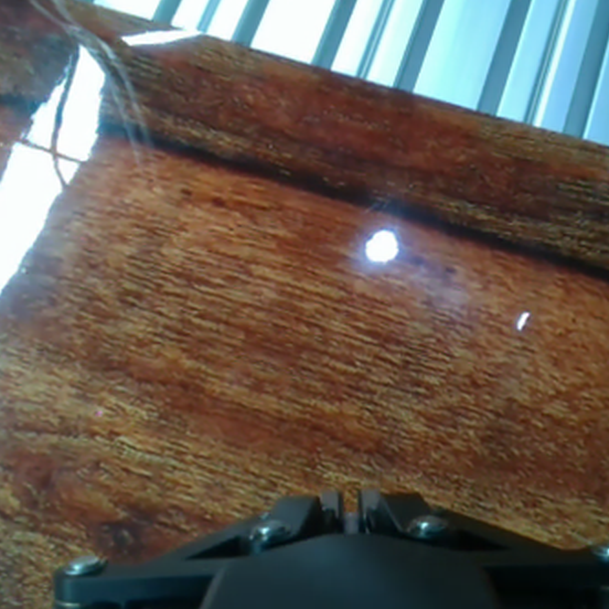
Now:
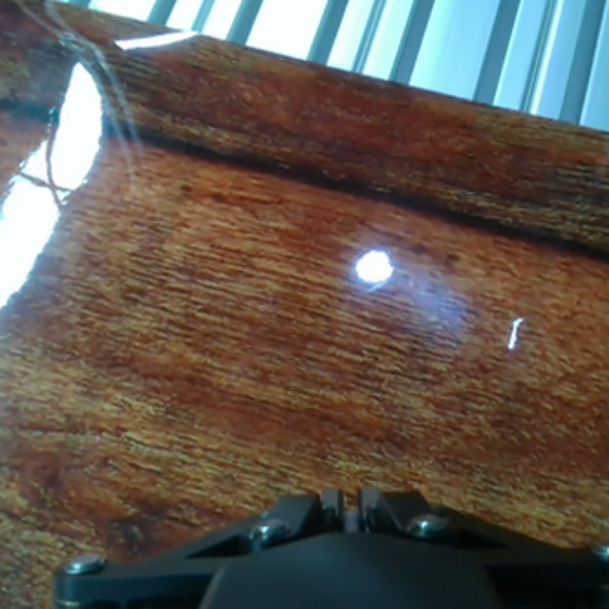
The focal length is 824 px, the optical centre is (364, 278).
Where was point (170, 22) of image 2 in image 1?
[175, 21]
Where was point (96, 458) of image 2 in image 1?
[88, 461]
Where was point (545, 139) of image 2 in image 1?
[548, 153]
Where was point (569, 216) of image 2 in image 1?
[568, 232]
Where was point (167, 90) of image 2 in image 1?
[169, 91]
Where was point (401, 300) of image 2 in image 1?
[396, 312]
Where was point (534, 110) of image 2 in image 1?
[538, 123]
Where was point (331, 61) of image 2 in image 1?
[336, 66]
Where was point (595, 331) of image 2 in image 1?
[588, 350]
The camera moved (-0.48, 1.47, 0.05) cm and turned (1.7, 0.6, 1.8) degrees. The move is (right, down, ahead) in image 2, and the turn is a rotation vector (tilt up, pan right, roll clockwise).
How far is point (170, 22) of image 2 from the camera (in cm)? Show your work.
Match in image 1: (175, 21)
Lens distortion: small
With the camera's turn undone = (175, 21) rotated by (-1.7, -0.6, -1.8) degrees = (160, 53)
Disparity in y = 53 - 22 = 31 px
Pixels from centre = 53 - 278 = -225 px
Depth = (focal length * move down - pixels from centre * move ahead) / disparity = (824 * 1.47 - (-225) * 0.05) / 31 = (1211.28 - (-11.25)) / 31 = 1222.53 / 31 = 39.4 cm
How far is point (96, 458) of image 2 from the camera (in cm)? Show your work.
Match in image 1: (88, 461)
Lens distortion: small
With the camera's turn undone = (88, 461) rotated by (-1.7, -0.6, -1.8) degrees = (83, 496)
Disparity in y = 496 - 458 = 38 px
Pixels from centre = 496 - 278 = 218 px
Depth = (focal length * move down - pixels from centre * move ahead) / disparity = (824 * 1.47 - 218 * 0.05) / 38 = (1211.28 - 10.9) / 38 = 1200.38 / 38 = 31.6 cm
